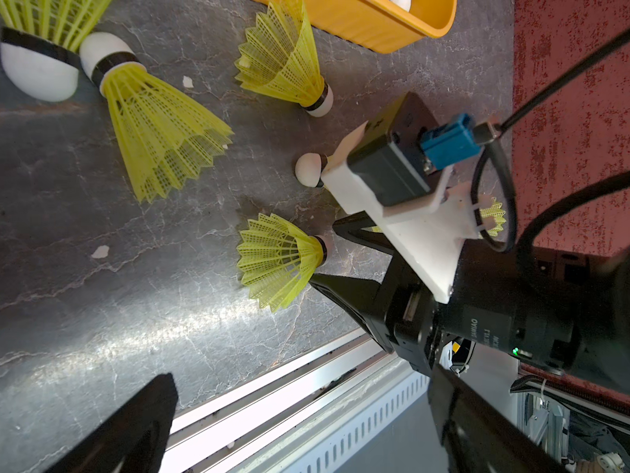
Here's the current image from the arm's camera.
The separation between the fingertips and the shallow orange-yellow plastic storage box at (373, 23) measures 26.0 cm.
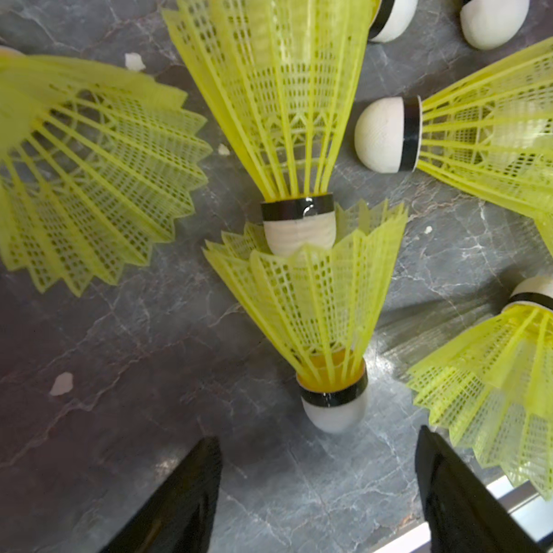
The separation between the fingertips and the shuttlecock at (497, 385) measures 5.9 cm.
